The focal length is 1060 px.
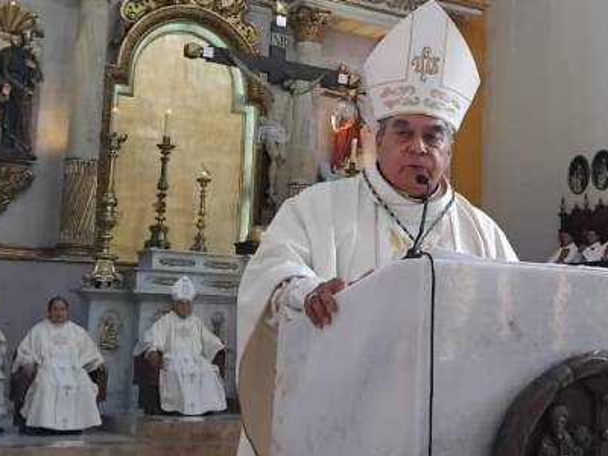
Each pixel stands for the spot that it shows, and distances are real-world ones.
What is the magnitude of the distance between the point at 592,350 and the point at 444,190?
1.15 metres

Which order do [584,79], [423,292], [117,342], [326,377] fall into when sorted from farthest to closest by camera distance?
[584,79]
[117,342]
[326,377]
[423,292]

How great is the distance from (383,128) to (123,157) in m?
11.4

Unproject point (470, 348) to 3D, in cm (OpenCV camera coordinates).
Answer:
(24, 18, 154)

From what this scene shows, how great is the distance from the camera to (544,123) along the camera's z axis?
1529 cm

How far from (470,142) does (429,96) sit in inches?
554

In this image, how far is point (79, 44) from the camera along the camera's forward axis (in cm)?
1264

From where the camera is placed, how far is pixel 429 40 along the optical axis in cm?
264

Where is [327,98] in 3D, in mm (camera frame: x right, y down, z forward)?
(333, -1828, 14823)

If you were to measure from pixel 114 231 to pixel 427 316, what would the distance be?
40.5ft

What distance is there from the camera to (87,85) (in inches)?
495

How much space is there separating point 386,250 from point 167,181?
37.8ft

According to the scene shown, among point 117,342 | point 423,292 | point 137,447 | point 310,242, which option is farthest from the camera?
point 117,342

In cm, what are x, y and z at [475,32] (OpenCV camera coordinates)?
(272, -310, 1662)

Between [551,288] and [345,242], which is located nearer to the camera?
[551,288]

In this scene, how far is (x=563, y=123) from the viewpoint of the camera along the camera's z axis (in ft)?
49.1

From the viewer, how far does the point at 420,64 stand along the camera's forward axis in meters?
2.57

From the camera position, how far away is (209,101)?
14551mm

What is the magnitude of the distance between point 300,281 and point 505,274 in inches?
29.8

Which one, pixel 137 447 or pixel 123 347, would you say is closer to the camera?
pixel 137 447

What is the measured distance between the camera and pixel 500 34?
16.3m

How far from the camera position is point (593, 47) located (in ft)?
47.6
